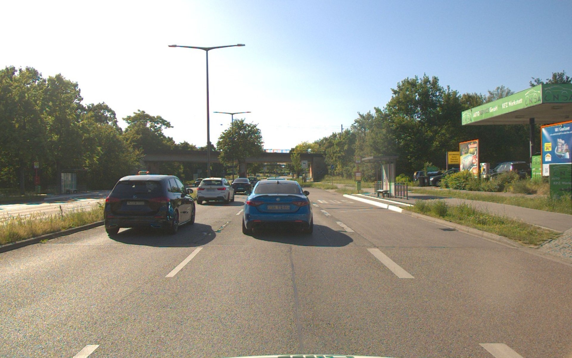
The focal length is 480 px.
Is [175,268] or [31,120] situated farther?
[31,120]

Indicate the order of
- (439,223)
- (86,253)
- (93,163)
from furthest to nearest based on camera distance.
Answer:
(93,163) → (439,223) → (86,253)

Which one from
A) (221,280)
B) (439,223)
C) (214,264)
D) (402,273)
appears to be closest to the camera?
(221,280)

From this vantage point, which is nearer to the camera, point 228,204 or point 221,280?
point 221,280

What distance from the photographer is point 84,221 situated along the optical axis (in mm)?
14393

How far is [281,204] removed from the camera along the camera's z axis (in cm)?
1172

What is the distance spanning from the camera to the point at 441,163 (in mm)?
58016

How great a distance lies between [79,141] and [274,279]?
54.1 meters

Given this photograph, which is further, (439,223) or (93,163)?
(93,163)

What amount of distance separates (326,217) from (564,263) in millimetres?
10189

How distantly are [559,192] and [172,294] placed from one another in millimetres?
17379

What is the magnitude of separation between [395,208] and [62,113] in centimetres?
4798

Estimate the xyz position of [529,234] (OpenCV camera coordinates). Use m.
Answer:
(6.21, 1.44, 12.50)

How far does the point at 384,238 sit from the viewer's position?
40.2 feet

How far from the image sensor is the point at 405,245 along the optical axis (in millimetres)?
10933

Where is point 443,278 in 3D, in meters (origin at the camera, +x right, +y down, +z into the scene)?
(2.41, 1.54, 7.58)

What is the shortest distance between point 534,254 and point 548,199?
978 cm

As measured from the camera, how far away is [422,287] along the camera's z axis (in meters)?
6.97

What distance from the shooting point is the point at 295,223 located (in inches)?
460

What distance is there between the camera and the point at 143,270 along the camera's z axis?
26.4 ft

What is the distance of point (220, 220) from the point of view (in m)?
17.4

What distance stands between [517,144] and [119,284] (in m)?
58.9

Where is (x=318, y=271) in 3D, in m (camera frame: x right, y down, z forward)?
(0.46, 1.52, 8.05)
